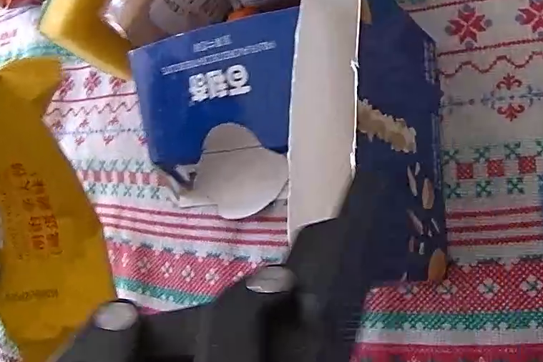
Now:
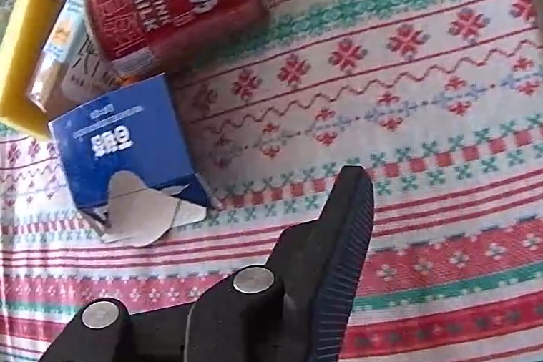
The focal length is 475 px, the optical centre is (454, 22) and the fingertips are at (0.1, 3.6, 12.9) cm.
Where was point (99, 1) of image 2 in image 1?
out of view
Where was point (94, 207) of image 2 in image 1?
[177, 164]
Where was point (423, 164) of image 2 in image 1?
out of view
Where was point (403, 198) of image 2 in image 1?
out of view
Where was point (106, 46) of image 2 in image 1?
out of view
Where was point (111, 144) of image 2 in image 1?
[218, 87]
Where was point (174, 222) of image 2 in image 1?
[283, 194]
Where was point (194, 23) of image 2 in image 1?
out of view
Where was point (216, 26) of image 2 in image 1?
out of view
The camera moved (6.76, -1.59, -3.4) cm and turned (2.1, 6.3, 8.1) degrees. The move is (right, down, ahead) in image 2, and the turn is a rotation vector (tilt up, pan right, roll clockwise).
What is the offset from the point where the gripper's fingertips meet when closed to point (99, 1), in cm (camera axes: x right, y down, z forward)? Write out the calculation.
Match in image 1: out of view, so can't triangulate
Depth by eye ≈ 19.5 cm
Right of the camera ≈ -18.3 cm
Down from the camera ≈ -1.1 cm
Offset = (right, down, depth) − fingertips = (-18.3, -1.1, 19.5) − (0.1, 3.6, 12.9) = (-18.4, -4.7, 6.6) cm
Between the fingers? no
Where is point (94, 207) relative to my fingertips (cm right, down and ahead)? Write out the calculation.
Match in image 1: (177, 164)
Lens distortion: too large to triangulate
Depth by eye ≈ 18.6 cm
Right of the camera ≈ -19.3 cm
Down from the camera ≈ 10.0 cm
Offset = (right, down, depth) − fingertips = (-19.3, 10.0, 18.6) − (0.1, 3.6, 12.9) = (-19.4, 6.4, 5.7) cm
Between the fingers? no
